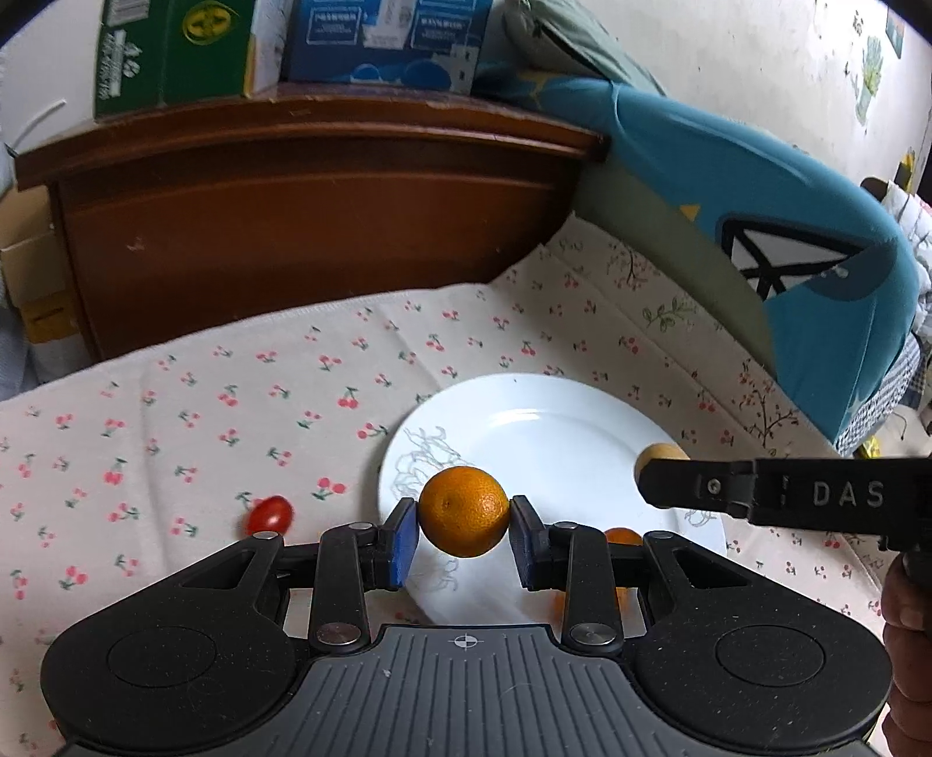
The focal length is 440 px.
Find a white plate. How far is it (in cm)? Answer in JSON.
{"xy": [558, 442], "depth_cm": 27.3}
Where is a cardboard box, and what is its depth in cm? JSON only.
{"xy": [412, 43], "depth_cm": 38.3}
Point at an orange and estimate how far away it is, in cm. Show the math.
Position in the image: (461, 505)
Endpoints: (424, 488), (504, 534)
Span in pixels = sqrt((504 - 424)^2 + (534 - 488)^2) = 92 px
Real span: about 3.1 cm
Depth = focal length * real span / span in pixels = 440 * 3.1 / 92 = 14.8 cm
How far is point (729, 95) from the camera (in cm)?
74.3
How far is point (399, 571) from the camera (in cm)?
10.4
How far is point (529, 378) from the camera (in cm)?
29.8
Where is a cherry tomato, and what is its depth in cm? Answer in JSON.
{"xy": [273, 513], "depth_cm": 18.5}
